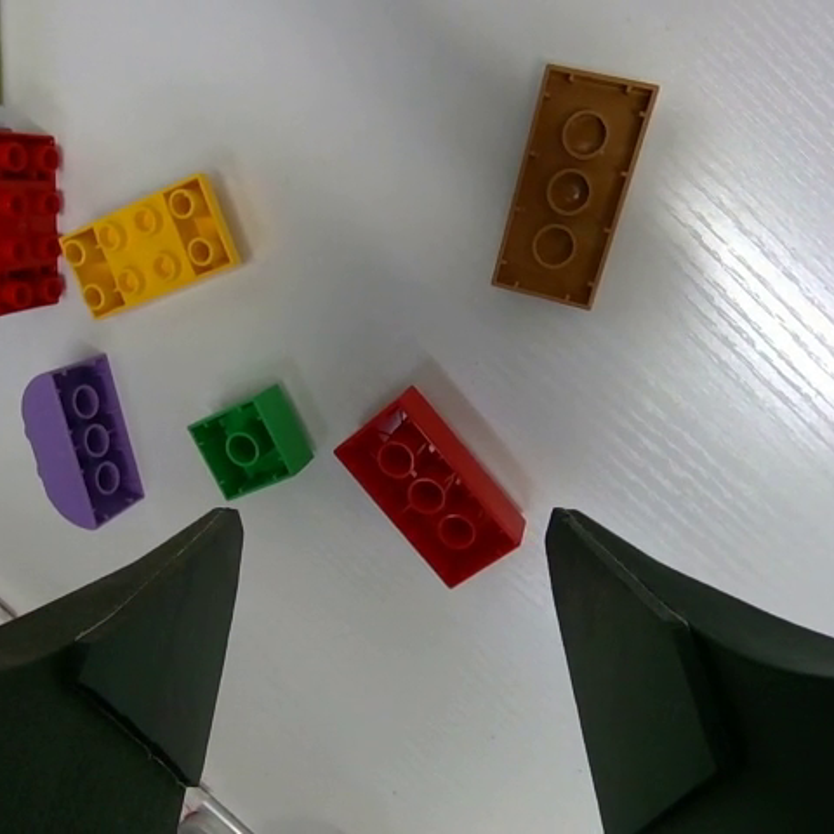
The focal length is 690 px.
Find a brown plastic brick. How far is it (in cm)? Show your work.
Pixel: (591, 120)
Edge pixels: (545, 297), (603, 75)
Apparent size = √((603 − 545)² + (297 − 75)²) = 229 px
Real size ≈ 6.3 cm
Depth = focal length × real size / apparent size = 690 × 6.3 / 229 = 19.0 cm
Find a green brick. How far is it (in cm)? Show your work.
Pixel: (251, 443)
Edge pixels: (209, 465), (301, 422)
Apparent size = √((301 − 209)² + (465 − 422)²) = 102 px
Real size ≈ 3.7 cm
Depth = focal length × real size / apparent size = 690 × 3.7 / 102 = 25.0 cm
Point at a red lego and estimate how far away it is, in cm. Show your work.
Pixel: (405, 456)
Edge pixels: (373, 419), (494, 561)
Apparent size = √((494 − 373)² + (561 − 419)²) = 187 px
Real size ≈ 6.3 cm
Depth = focal length × real size / apparent size = 690 × 6.3 / 187 = 23.2 cm
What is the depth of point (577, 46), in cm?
19.6
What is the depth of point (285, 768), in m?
0.32
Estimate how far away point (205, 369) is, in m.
0.26
